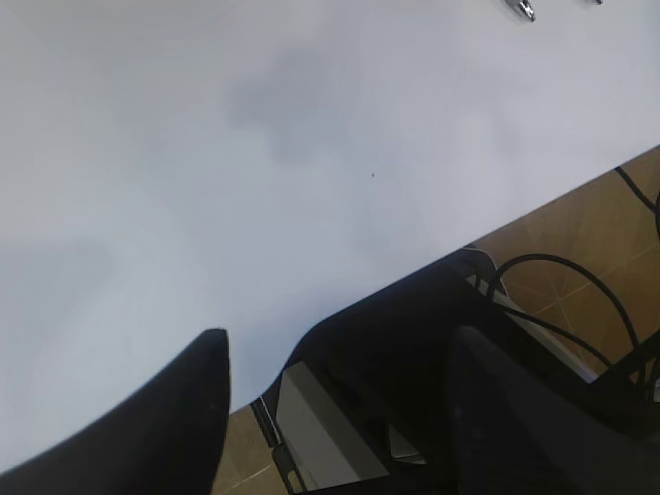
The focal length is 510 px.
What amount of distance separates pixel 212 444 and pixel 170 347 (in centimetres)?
20.8

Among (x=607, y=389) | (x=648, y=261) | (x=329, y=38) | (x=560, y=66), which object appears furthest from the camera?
(x=648, y=261)

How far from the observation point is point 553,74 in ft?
1.187

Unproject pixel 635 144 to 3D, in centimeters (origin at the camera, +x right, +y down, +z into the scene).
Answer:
(22.5, -6.3, 37.8)

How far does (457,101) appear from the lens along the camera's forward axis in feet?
1.130

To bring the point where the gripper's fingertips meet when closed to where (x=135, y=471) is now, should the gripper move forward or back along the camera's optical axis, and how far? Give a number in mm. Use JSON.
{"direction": "back", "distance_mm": 54}

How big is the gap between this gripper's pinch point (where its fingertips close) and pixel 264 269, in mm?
198

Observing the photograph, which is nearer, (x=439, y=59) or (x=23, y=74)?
(x=23, y=74)

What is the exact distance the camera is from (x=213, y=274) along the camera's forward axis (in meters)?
0.306

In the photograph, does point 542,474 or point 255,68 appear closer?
point 542,474

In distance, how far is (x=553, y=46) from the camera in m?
0.362

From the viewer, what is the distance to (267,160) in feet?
1.032

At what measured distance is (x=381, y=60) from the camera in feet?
1.090

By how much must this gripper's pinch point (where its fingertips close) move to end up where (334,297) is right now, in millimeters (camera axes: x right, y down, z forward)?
(1, 11, 203)

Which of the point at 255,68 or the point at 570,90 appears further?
the point at 570,90

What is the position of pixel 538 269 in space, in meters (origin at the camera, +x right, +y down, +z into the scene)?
(0.498, 0.093, 1.219)

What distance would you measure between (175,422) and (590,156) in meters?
0.366

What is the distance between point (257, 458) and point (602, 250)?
94.6cm

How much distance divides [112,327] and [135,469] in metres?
0.248

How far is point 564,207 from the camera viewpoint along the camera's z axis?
123.0 cm

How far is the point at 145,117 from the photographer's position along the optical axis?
29.8 centimetres

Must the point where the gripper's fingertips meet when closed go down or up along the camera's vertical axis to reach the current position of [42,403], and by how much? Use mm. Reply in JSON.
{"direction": "down", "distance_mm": 64}

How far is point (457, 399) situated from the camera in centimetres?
11.3

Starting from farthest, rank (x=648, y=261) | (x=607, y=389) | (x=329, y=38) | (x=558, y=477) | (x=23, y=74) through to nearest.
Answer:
(x=648, y=261)
(x=607, y=389)
(x=329, y=38)
(x=23, y=74)
(x=558, y=477)

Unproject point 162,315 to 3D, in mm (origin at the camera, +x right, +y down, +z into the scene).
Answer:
(-98, 50, 299)

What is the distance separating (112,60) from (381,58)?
0.535ft

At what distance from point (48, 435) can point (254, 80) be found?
235 mm
